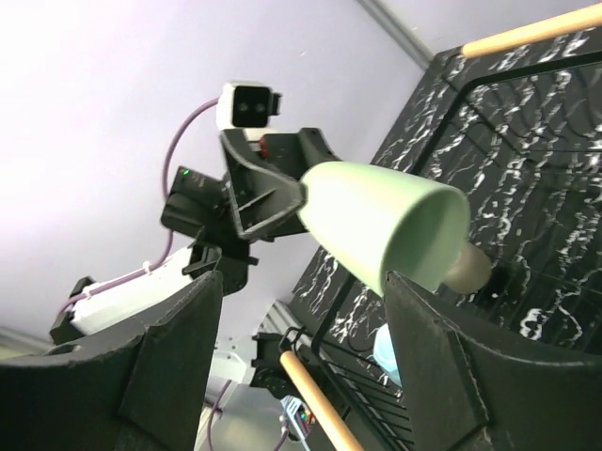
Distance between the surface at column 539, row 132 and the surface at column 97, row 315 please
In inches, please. 27 inches
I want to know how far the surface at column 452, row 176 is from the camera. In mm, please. 655 millimeters
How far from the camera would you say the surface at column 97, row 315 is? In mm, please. 461 millimeters
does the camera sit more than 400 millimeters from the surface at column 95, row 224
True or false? true
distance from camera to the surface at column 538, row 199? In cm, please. 50 centimeters
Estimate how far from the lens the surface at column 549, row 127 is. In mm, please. 543 millimeters
